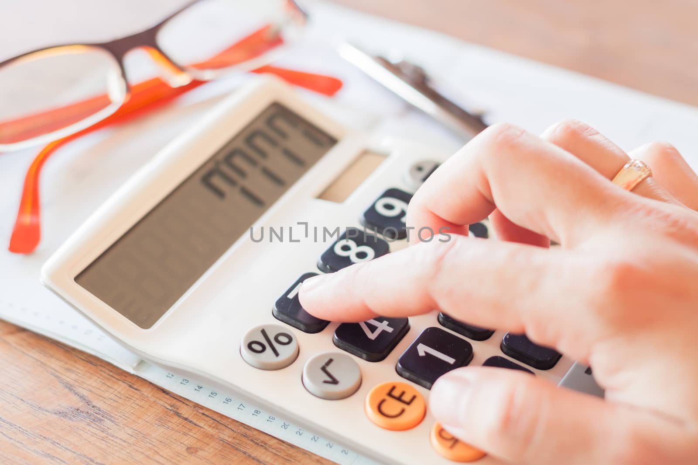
Guess how far the spot at (672, 252) is from the lens. [inches] Roughly is fine. Just the number.
=> 7
Does the camera see the orange key at (395, 406) from a shorter distance than the calculator screen? (yes/no)
=> Yes.
How far away does the calculator button at (371, 337) sit from the point where this was shot? [inches] Roughly is fine. Just the number.
=> 8
Quick one: depth of the black number key at (433, 356)? [inches] Roughly is fine. Just the number.
=> 8
i need the depth for the spot at (671, 382)
[inches] Roughly is fine. Just the number.
=> 6
Please verify whether the lens is less than 4 in from the spot at (76, 399). (yes/no)
=> No.
For this image, determine the depth of the spot at (89, 201). [inches] Roughly is fine. Just the number.
=> 10
